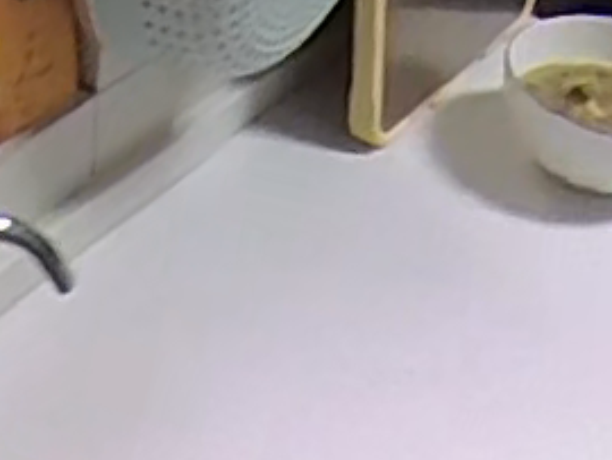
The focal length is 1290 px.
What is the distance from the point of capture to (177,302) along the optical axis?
3.099ft

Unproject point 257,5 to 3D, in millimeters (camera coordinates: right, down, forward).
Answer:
(-28, -127, 729)

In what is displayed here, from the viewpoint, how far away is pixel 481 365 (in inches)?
39.54

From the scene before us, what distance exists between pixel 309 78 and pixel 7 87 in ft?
0.852

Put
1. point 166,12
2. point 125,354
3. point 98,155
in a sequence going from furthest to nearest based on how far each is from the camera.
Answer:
point 125,354, point 98,155, point 166,12

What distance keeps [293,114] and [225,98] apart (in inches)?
3.71

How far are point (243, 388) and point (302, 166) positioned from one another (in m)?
0.179

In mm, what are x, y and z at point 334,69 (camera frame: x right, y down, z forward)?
(20, -118, 947)

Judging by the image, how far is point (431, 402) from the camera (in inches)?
39.87

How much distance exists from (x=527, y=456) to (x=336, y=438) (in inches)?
6.14

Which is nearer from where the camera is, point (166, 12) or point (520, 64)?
point (166, 12)

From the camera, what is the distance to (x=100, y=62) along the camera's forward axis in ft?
2.565

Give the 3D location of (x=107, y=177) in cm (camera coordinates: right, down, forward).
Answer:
(-13.8, -3.6, 88.6)

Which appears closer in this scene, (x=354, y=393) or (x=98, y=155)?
(x=98, y=155)

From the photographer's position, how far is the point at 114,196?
2.902 feet

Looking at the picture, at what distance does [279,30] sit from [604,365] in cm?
41.6

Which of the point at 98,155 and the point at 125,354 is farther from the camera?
the point at 125,354

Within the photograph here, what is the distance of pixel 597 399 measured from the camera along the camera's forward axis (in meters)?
1.034

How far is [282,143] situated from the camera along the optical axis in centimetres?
95.8

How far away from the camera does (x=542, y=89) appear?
1014 millimetres

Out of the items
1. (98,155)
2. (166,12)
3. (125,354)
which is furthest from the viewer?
(125,354)

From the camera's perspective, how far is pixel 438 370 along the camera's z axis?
0.999 metres

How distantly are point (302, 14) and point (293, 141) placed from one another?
20.2cm
